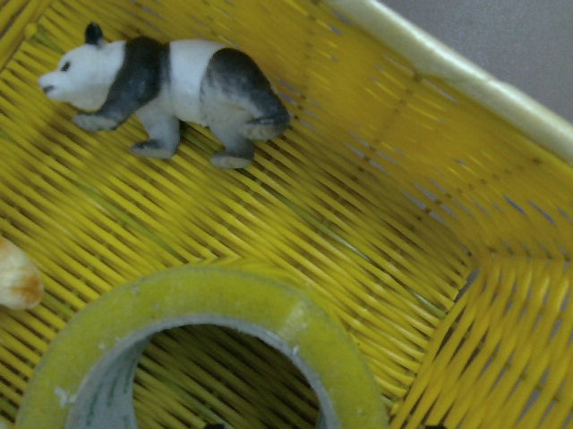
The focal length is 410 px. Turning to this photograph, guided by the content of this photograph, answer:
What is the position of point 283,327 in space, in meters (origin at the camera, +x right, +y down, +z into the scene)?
(-0.001, 0.034, 0.123)

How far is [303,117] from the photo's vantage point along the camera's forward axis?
0.174m

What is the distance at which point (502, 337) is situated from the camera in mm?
152

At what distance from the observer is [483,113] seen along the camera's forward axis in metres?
0.123

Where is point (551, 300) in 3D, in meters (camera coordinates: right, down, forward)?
(0.093, 0.031, 0.145)

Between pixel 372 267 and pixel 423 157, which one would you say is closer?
pixel 423 157

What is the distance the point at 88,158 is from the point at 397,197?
0.132 m

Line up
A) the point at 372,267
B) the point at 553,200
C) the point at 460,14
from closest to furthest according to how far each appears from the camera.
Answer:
the point at 553,200 → the point at 372,267 → the point at 460,14

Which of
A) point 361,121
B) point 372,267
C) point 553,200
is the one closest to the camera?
point 553,200

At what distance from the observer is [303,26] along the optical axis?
13.5 centimetres

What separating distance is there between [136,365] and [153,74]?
0.116m

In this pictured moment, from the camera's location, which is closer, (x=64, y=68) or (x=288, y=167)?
(x=64, y=68)

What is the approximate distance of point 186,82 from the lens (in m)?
0.150

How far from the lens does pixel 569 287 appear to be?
0.467 ft

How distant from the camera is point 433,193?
0.165 m

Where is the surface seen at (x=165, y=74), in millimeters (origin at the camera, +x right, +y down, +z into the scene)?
(-44, -50, 150)

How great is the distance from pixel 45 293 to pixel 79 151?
0.060 meters

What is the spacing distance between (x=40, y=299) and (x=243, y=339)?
0.083m

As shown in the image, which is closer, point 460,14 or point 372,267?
point 372,267

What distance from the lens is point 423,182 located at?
16.3cm

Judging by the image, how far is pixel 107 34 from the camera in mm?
177

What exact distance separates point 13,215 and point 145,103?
77mm

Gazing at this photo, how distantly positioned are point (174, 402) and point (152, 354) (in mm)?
22
